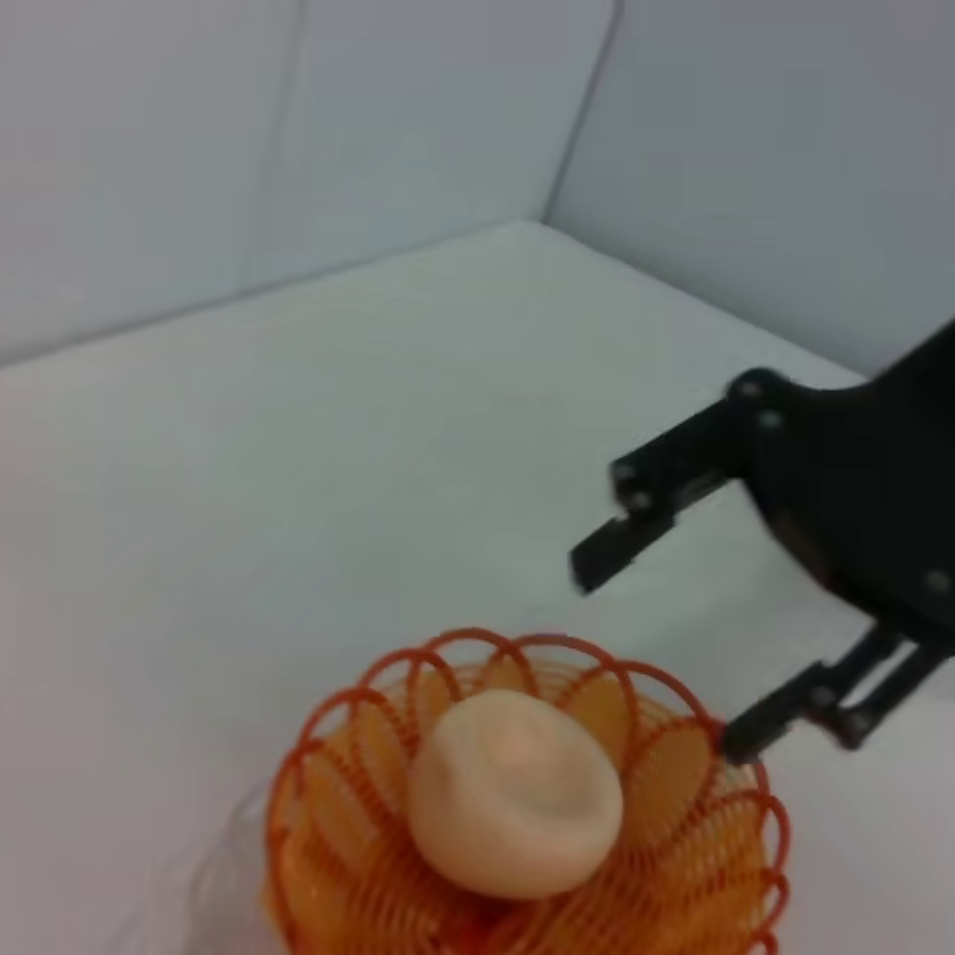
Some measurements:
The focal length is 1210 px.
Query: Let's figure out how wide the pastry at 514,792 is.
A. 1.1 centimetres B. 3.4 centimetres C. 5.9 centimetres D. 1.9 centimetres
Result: C. 5.9 centimetres
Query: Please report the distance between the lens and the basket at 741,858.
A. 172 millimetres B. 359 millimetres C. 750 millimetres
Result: B. 359 millimetres
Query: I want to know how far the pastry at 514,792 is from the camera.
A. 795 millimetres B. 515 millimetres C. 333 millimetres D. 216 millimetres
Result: C. 333 millimetres
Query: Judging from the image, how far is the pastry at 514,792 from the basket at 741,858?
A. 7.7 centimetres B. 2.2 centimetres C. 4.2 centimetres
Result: A. 7.7 centimetres
